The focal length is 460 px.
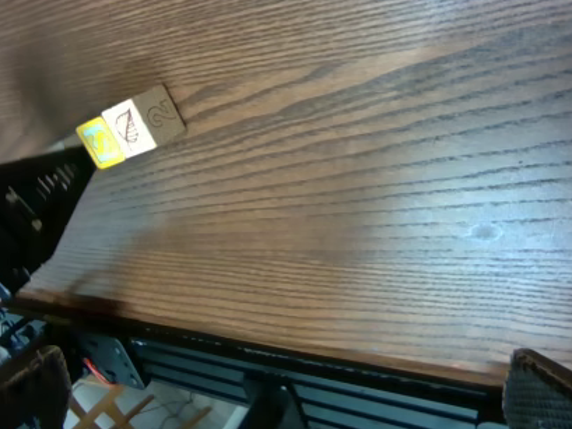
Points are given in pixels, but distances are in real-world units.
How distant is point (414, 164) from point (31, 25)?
0.27m

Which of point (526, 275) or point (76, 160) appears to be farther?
point (76, 160)

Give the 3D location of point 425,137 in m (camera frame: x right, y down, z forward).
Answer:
(0.066, -0.036, 0.214)

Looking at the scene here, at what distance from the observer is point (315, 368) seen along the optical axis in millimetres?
326

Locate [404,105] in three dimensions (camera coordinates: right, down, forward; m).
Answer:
(0.055, -0.051, 0.210)

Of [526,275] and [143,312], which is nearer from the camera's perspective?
[526,275]

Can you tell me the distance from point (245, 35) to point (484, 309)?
19.3 cm

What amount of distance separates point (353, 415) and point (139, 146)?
0.23 metres

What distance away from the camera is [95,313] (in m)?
0.47

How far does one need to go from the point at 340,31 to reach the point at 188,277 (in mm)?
229

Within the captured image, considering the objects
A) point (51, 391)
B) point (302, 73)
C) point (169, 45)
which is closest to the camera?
point (51, 391)

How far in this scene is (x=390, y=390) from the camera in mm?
292

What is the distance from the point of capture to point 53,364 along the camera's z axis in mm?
90

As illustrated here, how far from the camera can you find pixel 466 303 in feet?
0.83

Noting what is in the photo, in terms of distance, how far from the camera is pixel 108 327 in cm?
43.4

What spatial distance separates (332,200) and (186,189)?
0.352 feet

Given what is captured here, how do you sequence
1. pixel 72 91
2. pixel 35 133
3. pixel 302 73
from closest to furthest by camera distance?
pixel 302 73 < pixel 72 91 < pixel 35 133

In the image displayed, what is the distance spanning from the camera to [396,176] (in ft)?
0.76

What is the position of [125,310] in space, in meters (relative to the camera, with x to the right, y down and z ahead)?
(-0.155, 0.093, 0.439)

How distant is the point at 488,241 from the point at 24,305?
49.8 centimetres

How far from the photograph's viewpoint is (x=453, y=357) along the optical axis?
27.6cm

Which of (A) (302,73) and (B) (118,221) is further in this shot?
(B) (118,221)

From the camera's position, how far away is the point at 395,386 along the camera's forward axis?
29.3cm
